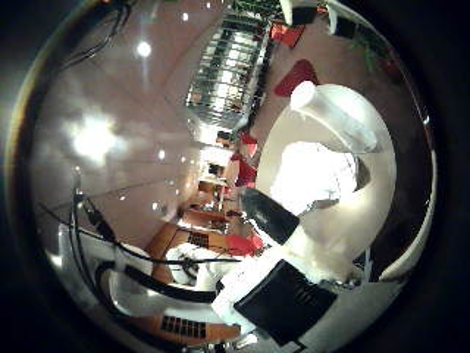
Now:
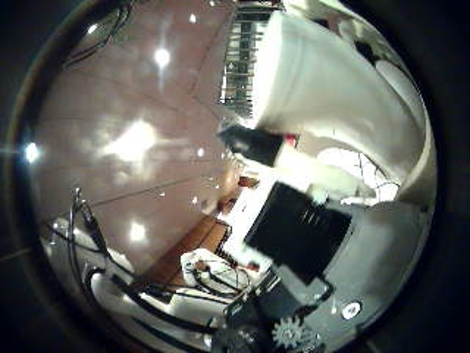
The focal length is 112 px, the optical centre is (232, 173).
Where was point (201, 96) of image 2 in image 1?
[170, 96]
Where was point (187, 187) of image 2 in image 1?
[148, 191]
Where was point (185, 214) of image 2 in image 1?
[146, 220]
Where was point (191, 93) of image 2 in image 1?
[162, 92]
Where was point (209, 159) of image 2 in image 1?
[170, 162]
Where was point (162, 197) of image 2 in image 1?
[122, 202]
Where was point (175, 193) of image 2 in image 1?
[137, 197]
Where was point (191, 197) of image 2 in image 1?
[152, 202]
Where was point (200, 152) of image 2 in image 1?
[162, 154]
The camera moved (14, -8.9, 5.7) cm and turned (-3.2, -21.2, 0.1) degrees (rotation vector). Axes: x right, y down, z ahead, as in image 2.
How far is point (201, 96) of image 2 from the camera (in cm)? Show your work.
Same point in image 1: (170, 96)
Lens distortion: too large to triangulate
Depth by eye ≈ 288.1 cm
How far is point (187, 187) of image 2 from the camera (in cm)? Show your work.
Same point in image 1: (148, 191)
Lens distortion: too large to triangulate
Depth by eye ≈ 336.7 cm
